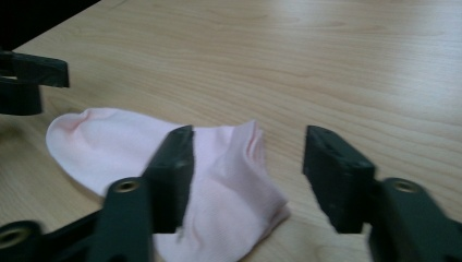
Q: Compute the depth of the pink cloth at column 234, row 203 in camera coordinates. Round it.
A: About 14 centimeters.
